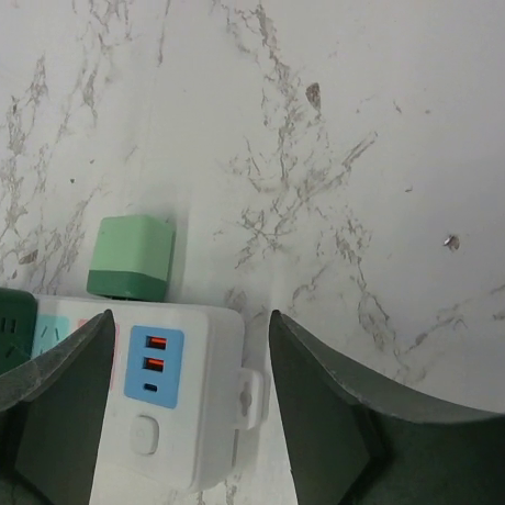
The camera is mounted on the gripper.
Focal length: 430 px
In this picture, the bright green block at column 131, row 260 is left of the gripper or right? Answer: Left
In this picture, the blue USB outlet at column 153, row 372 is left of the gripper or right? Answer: Left
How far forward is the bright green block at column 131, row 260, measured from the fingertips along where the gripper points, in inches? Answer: Around 2.6 in
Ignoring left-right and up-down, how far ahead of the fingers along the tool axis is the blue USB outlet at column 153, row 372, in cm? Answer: Around 0.9 cm
